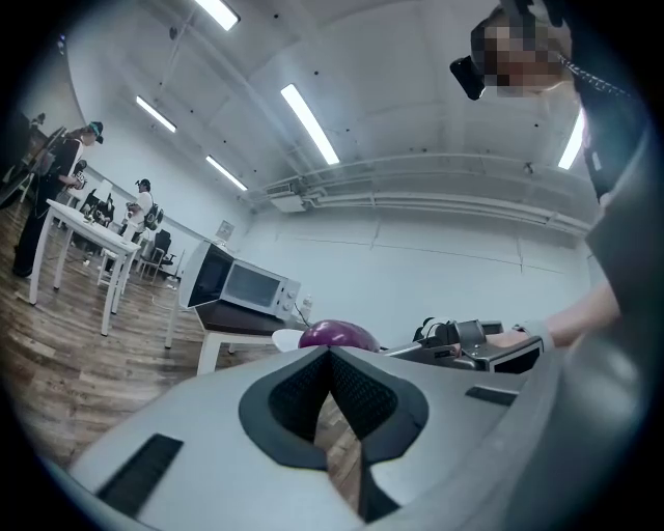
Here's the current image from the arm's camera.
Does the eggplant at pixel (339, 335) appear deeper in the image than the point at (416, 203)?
No
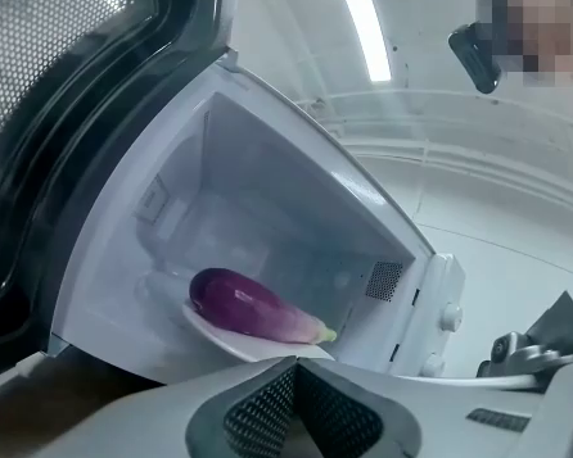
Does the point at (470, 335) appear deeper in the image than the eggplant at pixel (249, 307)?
Yes
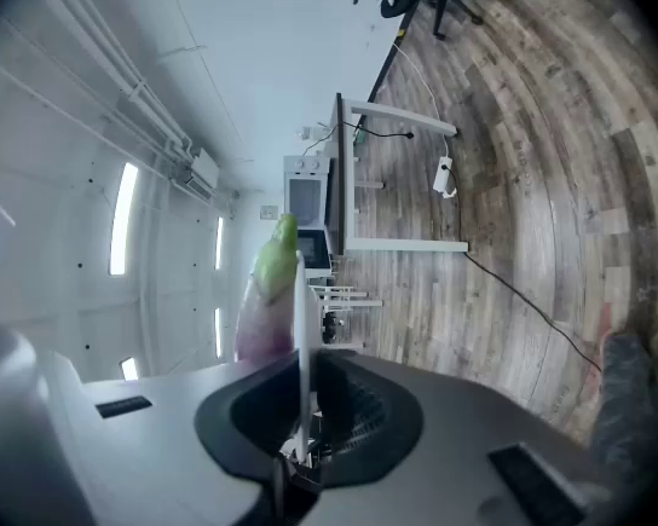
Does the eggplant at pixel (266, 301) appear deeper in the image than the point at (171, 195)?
No
